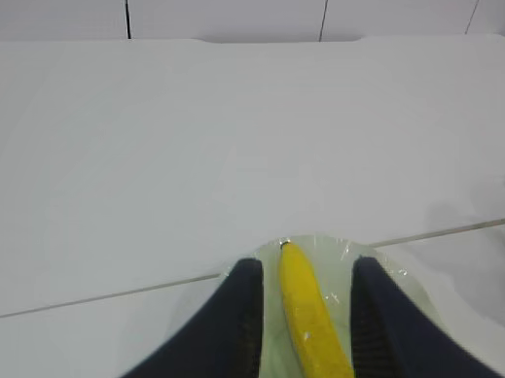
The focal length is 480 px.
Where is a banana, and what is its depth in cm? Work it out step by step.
Pixel: (328, 371)
Opposite edges: (292, 340), (333, 325)
Size in pixels = sqrt((333 - 292)^2 + (340 - 325)^2) = 44 px
Actual size ≈ 4.0 cm
Depth = focal length * actual size / size in pixels = 480 * 4.0 / 44 = 43.6 cm
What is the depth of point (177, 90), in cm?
81.3
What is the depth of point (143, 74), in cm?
84.2
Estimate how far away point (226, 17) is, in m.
0.972
